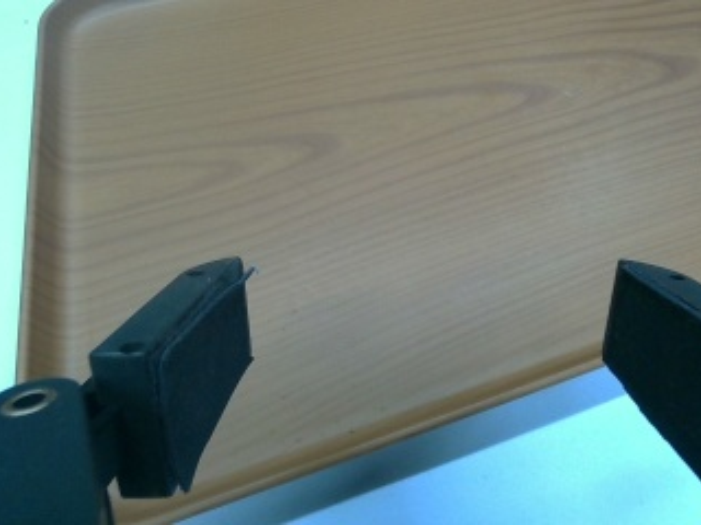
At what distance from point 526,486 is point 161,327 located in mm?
111

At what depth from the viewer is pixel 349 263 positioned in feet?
0.561

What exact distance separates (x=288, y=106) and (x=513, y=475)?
172mm

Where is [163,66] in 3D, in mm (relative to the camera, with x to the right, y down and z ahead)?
(-90, -95, 235)

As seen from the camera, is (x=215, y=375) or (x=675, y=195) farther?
(x=675, y=195)

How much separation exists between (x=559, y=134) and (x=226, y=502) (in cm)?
18.4

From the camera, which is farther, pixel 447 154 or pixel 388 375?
pixel 447 154

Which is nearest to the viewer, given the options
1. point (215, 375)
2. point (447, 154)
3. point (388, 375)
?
point (215, 375)

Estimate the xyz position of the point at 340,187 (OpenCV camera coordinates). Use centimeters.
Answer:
(-0.4, -3.0, 18.9)

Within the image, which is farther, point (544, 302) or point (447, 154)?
point (447, 154)

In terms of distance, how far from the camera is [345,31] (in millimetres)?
242

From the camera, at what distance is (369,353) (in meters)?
0.153

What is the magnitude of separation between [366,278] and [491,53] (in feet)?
0.454

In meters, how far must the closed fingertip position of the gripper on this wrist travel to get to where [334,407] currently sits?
0.054

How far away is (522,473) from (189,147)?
0.176 meters

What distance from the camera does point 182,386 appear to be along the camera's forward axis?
0.074m

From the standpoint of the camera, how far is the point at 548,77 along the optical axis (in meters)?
0.216

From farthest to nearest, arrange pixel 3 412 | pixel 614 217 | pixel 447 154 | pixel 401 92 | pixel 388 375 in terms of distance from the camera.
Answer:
pixel 401 92 → pixel 447 154 → pixel 614 217 → pixel 388 375 → pixel 3 412

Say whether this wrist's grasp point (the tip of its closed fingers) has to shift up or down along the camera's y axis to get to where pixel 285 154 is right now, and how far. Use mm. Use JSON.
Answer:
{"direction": "up", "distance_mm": 53}

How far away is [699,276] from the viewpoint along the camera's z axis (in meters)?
0.159

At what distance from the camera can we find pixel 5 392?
67 millimetres

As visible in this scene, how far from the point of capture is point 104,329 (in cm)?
16.3

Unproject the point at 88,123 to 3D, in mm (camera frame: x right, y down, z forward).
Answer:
(-115, -62, 217)

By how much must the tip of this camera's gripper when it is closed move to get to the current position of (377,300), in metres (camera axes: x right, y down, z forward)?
(-0.007, 0.006, 0.050)

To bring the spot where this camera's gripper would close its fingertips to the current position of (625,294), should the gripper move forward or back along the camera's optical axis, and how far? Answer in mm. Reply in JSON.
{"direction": "back", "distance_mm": 24}

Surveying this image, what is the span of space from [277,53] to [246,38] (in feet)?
0.069

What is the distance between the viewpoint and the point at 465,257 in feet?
0.556
